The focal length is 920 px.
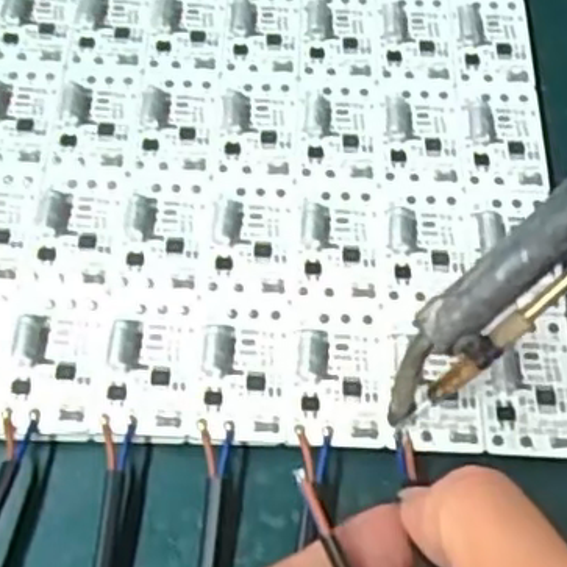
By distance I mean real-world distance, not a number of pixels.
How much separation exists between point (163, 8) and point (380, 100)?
8.2 centimetres

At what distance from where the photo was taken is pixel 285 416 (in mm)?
246

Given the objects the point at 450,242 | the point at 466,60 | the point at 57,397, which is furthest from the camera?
the point at 466,60

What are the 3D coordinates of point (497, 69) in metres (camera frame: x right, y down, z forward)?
(0.071, -0.071, 0.300)

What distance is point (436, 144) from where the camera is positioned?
0.287 m

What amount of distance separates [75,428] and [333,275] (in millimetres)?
83

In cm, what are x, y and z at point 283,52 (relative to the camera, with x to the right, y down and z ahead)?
(0.0, -7.7, 30.1)

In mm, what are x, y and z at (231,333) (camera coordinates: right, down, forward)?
(-14, 14, 256)

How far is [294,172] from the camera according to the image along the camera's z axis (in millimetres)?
280

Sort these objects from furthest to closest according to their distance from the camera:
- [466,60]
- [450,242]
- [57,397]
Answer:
[466,60] → [450,242] → [57,397]

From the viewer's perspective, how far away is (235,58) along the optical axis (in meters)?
0.300

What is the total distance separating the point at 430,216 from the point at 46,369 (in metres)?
0.119

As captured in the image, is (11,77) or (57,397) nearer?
(57,397)

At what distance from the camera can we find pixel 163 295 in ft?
0.855

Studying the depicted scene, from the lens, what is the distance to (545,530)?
0.191 meters

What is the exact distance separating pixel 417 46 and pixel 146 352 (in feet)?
0.452

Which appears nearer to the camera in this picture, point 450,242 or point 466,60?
point 450,242

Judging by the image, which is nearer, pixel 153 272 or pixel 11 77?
pixel 153 272

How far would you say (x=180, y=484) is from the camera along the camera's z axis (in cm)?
24.7

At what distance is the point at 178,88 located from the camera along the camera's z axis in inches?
11.53

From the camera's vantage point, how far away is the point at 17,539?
0.240 meters

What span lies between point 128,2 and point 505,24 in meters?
0.130

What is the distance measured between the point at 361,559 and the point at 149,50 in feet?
0.574
